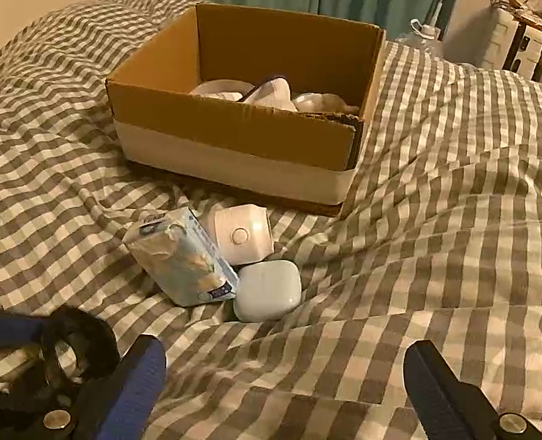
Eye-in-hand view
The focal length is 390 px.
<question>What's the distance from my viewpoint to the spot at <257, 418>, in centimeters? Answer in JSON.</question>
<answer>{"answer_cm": 12.8}</answer>
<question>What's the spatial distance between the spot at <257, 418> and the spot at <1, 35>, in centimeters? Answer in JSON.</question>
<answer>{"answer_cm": 86.4}</answer>
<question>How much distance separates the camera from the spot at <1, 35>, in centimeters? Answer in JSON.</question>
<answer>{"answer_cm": 59.8}</answer>
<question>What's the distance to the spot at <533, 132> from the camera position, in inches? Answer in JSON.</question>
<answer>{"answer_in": 13.6}</answer>
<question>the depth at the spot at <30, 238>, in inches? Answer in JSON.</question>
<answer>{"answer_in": 9.6}</answer>
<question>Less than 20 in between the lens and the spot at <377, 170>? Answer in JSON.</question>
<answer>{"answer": true}</answer>
